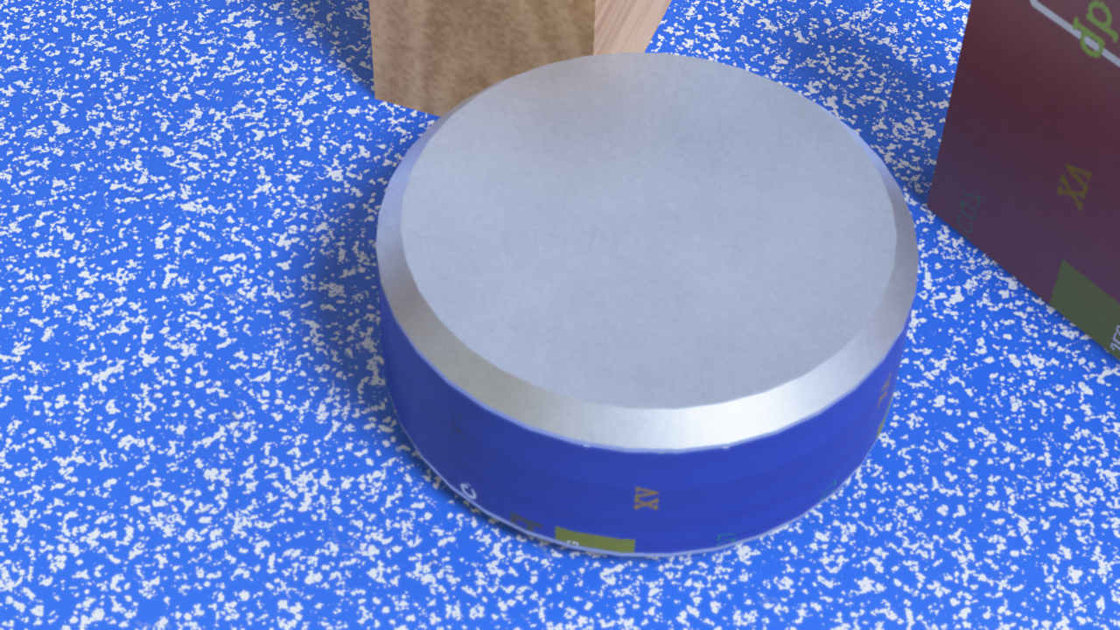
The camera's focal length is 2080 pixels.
**Question:** How far is the can at pixel (643, 302) from where the picture was taken? (Unit: mm) No need to be exact. Tell me briefly.
**Answer:** About 311 millimetres.

**Question:** How far is the point at (125, 459) from where the picture was taken? (Unit: mm) No need to be exact. Tell me briefly.
**Answer:** About 334 millimetres.

**Question:** How far is the point at (635, 43) from where the picture was taken? (Unit: mm) No need to be exact. Tell me briefly.
**Answer:** About 392 millimetres.

**Question:** How far is the point at (134, 537) from where the picture was taken? (Unit: mm) No need to be exact. Tell me briefly.
**Answer:** About 324 millimetres.

**Question:** How far is the point at (580, 448) from where the picture was taken? (Unit: mm) No need to be exact. Tell me briefly.
**Answer:** About 300 millimetres.

